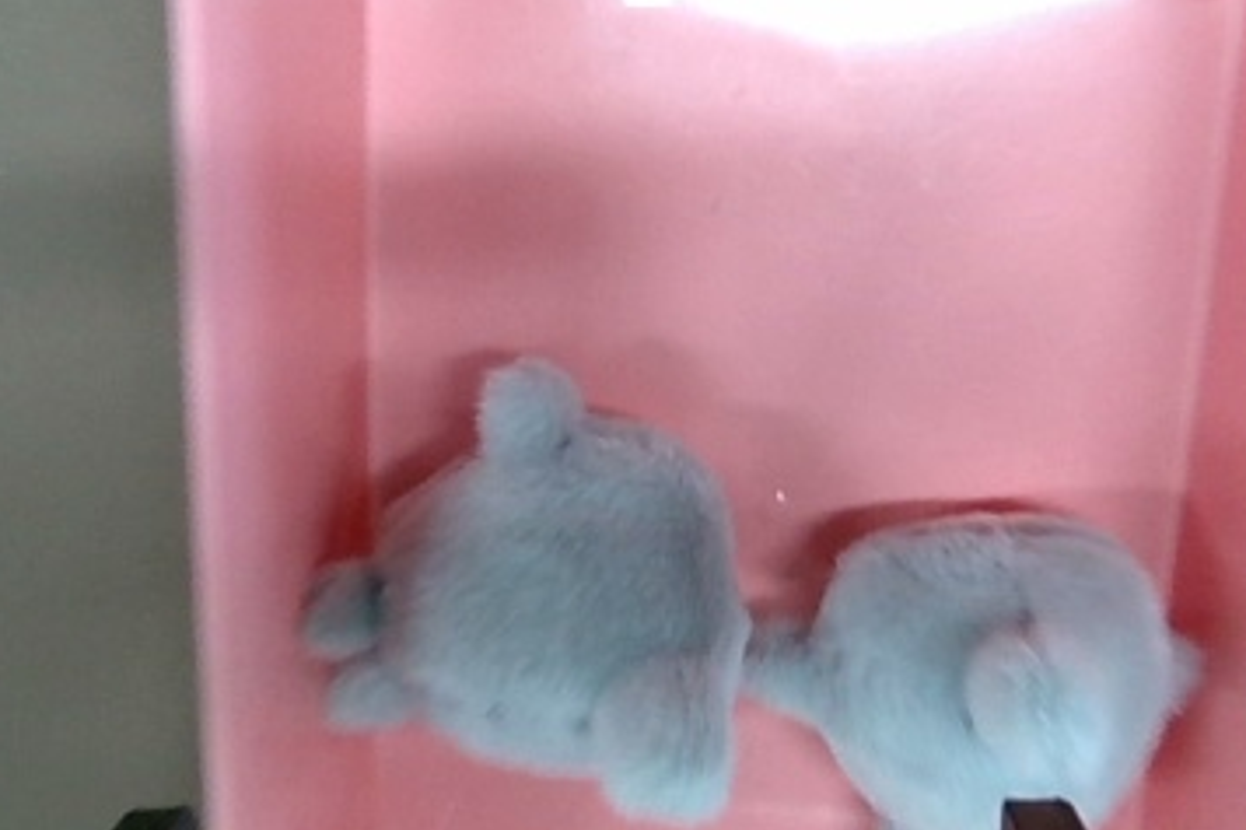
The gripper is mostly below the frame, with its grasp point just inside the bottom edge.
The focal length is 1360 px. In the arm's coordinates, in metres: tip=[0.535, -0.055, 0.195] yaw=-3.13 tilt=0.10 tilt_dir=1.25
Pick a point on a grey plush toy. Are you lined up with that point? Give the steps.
Grey plush toy: pixel (547, 611)
Where the gripper would land: (659, 449)
Gap right in the image ≈ -0.024 m
Gap up in the image ≈ -0.030 m
Image right, in the arm's axes = (cos(yaw), sin(yaw)) = (cos(-3.13), sin(-3.13)) = (-1.000, -0.012)
Image up, in the arm's axes = (-sin(yaw), cos(yaw)) = (0.012, -1.000)
Move = gap right × image right + gap up × image up = -0.024 × (-1.000, -0.012) + (-0.030) × (0.012, -1.000) = (0.024, 0.030) m
Target = tip + move = (0.535, -0.055) + (0.024, 0.030) = (0.559, -0.025) m
Distance to move = √(0.024² + 0.030²) = 0.038 m
Lined up (within 0.02 m)? 0.038 ≥ 0.02, so no
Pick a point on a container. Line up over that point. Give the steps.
Container: pixel (936, 173)
Where the gripper would land: (659, 449)
Gap right in the image ≈ 0.069 m
Gap up in the image ≈ 0.061 m
Image right, in the arm's axes = (cos(yaw), sin(yaw)) = (cos(-3.13), sin(-3.13)) = (-1.000, -0.012)
Image up, in the arm's axes = (-sin(yaw), cos(yaw)) = (0.012, -1.000)
Move = gap right × image right + gap up × image up = 0.069 × (-1.000, -0.012) + 0.061 × (0.012, -1.000) = (-0.068, -0.062) m
Target = tip + move = (0.535, -0.055) + (-0.068, -0.062) = (0.467, -0.117) m
Distance to move = √((-0.068)² + (-0.062)²) = 0.092 m
Lined up before moving (within 0.02 m)? 0.092 ≥ 0.02, so no
